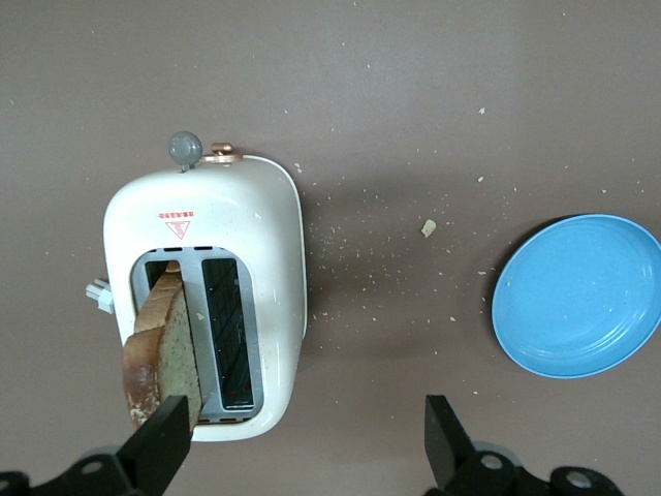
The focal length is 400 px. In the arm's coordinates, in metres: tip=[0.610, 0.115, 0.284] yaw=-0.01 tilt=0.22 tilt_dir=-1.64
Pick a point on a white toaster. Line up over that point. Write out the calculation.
White toaster: at (269, 237)
Going straight down, the gripper lands at: (327, 227)
Error right in the image ≈ -0.037 m
Error up in the image ≈ 0.034 m, after correcting for the viewing angle (in raw pixels, the point is below the landing spot)
Image right, in the arm's axes = (cos(yaw), sin(yaw)) = (cos(-0.01), sin(-0.01)) = (1.000, -0.010)
Image up, in the arm's axes = (-sin(yaw), cos(yaw)) = (0.010, 1.000)
Move = error right × image right + error up × image up = -0.037 × (1.000, -0.010) + 0.034 × (0.010, 1.000) = (-0.037, 0.034) m
Goal = tip + move = (0.610, 0.115) + (-0.037, 0.034) = (0.573, 0.149) m
Length of the move = √((-0.037)² + 0.034²) = 0.050 m
Already lined up (within 0.02 m)? 0.050 ≥ 0.02, so no
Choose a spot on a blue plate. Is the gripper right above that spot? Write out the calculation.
Blue plate: at (577, 300)
Going straight down, the gripper lands at: (327, 227)
Error right in the image ≈ 0.289 m
Error up in the image ≈ -0.090 m
Image right, in the arm's axes = (cos(yaw), sin(yaw)) = (cos(-0.01), sin(-0.01)) = (1.000, -0.010)
Image up, in the arm's axes = (-sin(yaw), cos(yaw)) = (0.010, 1.000)
Move = error right × image right + error up × image up = 0.289 × (1.000, -0.010) + (-0.090) × (0.010, 1.000) = (0.288, -0.093) m
Goal = tip + move = (0.610, 0.115) + (0.288, -0.093) = (0.898, 0.022) m
Length of the move = √(0.288² + (-0.093)²) = 0.303 m
Lined up (within 0.02 m)? 0.303 ≥ 0.02, so no
